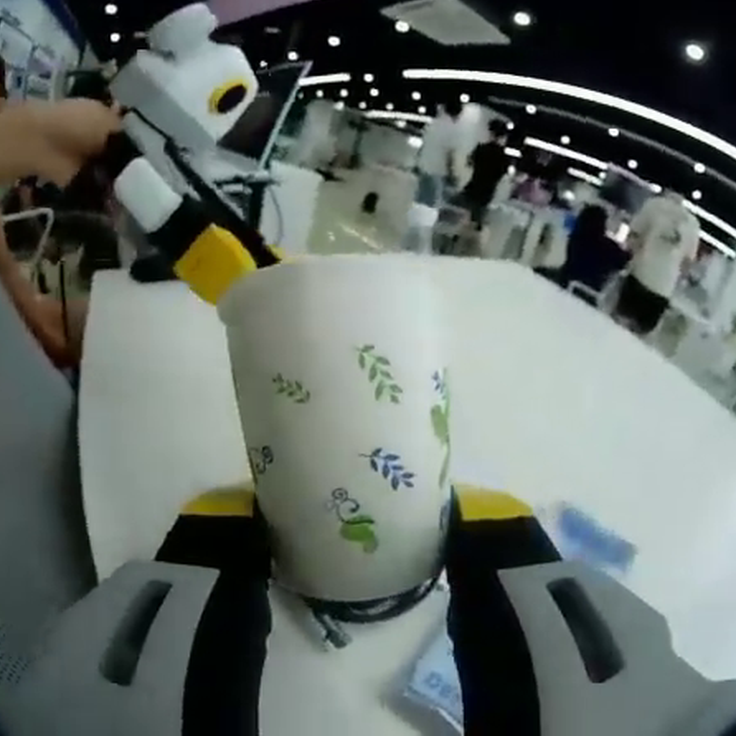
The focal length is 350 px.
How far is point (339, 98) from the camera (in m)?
4.10
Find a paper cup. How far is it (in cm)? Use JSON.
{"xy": [335, 339], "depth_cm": 7.5}
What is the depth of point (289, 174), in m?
1.90
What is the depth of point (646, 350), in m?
0.71
